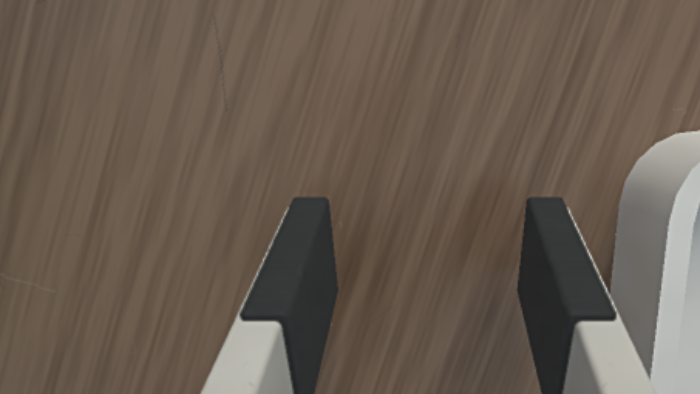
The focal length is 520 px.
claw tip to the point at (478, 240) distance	1.3 cm
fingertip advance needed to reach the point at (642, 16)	2.7 cm
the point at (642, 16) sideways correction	4.3 cm right
